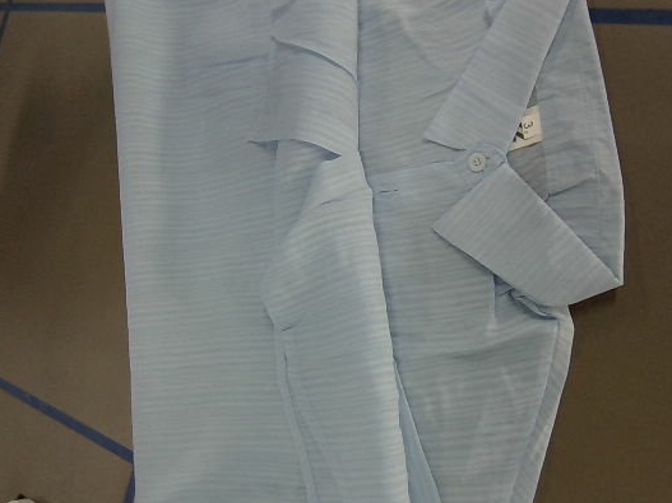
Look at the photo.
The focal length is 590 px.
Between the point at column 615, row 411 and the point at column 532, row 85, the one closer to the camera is the point at column 615, row 411.
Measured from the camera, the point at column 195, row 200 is 47.6 centimetres away.
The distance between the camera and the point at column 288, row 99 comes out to 44.7 centimetres.
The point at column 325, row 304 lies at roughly 38.9 centimetres from the camera.
